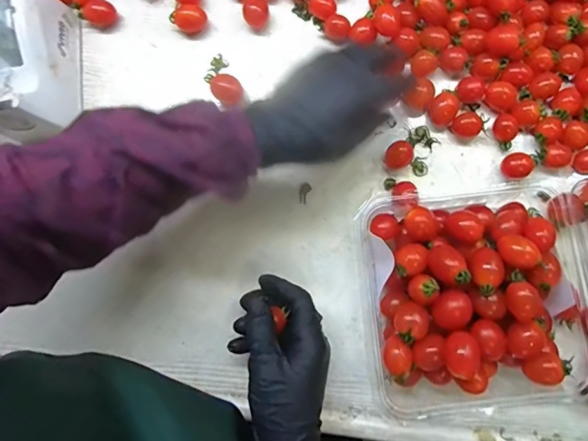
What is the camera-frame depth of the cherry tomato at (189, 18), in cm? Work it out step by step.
Edges: (171, 20), (208, 20)
True size across the line of sight ≈ 3.9 cm
Size in the image = 208 - 171 = 37 px
Focal length ≈ 420 px
Depth = focal length × true size / size in the image = 420 × 3.9 / 37 = 44.3 cm
